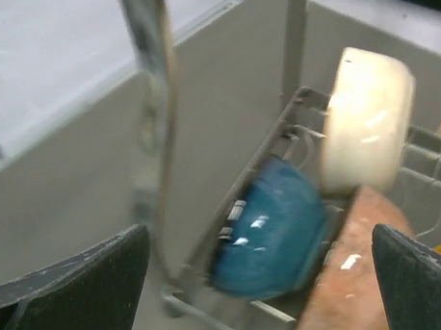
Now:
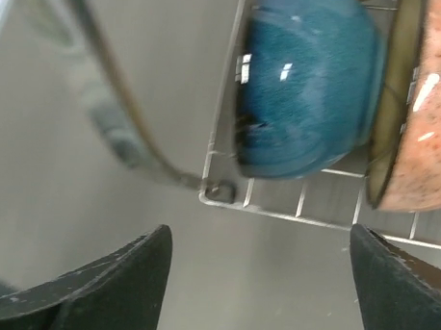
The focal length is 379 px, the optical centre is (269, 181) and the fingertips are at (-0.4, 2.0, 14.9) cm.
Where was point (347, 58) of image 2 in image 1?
[302, 223]
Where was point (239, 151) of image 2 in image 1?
[211, 263]
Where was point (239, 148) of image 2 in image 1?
[212, 261]
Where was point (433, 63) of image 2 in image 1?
[347, 239]
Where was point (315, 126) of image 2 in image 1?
[268, 261]
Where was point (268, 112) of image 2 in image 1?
[241, 241]
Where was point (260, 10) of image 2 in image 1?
[257, 178]
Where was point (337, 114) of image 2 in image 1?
[285, 257]
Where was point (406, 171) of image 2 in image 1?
[317, 303]
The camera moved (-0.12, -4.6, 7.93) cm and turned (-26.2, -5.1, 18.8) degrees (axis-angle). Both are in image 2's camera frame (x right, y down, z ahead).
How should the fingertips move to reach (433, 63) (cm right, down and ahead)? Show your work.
In image 1: (347, 239)
Lens distortion: small
Without the rotation = (347, 239) rotated by (26.2, 5.1, -18.8) degrees = (374, 26)
Parallax in x = 374 − 433 = -59 px
Pixels from centre = 374 − 269 = 105 px
Depth = (focal length × move right − pixels from centre × move ahead) ÷ parallax = (379 × (-0.12) − 105 × 7.93) ÷ (-59) = (-45.48 − 832.65) ÷ (-59) = -878.13 ÷ (-59) = 14.9 cm
Right of the camera = (x − centre x) × depth ÷ focal length = (433 − 269) × 14.9 ÷ 379 = 6.4 cm
Down from the camera = (y − centre y) × depth ÷ focal length = (63 − 181) × 14.9 ÷ 379 = -4.6 cm
Offset = (right, down, depth) − fingertips = (6.4, -4.6, 14.9) − (-0.4, 2.0, 14.9) = (6.8, -6.6, 0.0) cm
Is that point where the fingertips would close? no
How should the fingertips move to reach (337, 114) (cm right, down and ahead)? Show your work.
In image 1: (285, 257)
Lens distortion: small
Without the rotation = (285, 257) rotated by (26.2, 5.1, -18.8) degrees = (315, 68)
Parallax in y = 68 − 114 = -46 px
Pixels from centre = 68 − 181 = -113 px
Depth = (focal length × move down − pixels from centre × move ahead) ÷ parallax = (379 × (-4.6) − (-113) × 7.93) ÷ (-46) = (-1743.4 − (-896.09)) ÷ (-46) = -847.31 ÷ (-46) = 18.4 cm
Right of the camera = (x − centre x) × depth ÷ focal length = (337 − 269) × 18.4 ÷ 379 = 3.3 cm
Down from the camera = (y − centre y) × depth ÷ focal length = (114 − 181) × 18.4 ÷ 379 = -3.3 cm
Offset = (right, down, depth) − fingertips = (3.3, -3.3, 18.4) − (-0.4, 2.0, 14.9) = (3.7, -5.3, 3.5) cm
Is that point where the fingertips would close? no
